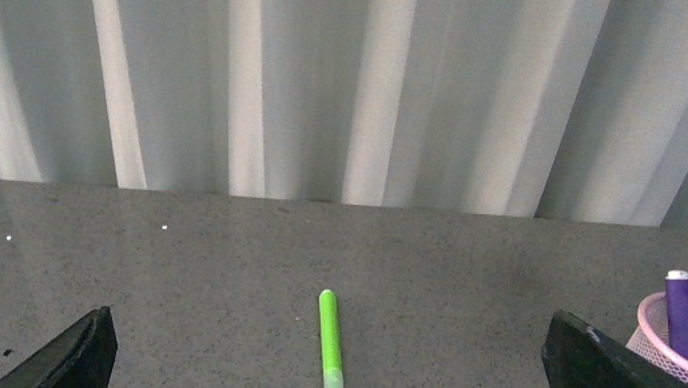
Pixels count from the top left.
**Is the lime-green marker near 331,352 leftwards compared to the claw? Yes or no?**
no

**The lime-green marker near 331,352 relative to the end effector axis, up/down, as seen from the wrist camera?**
down: 247 mm

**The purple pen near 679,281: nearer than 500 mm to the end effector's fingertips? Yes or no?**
yes

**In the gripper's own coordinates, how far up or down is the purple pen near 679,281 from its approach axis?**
down: 156 mm

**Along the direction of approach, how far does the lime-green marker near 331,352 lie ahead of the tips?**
249 mm

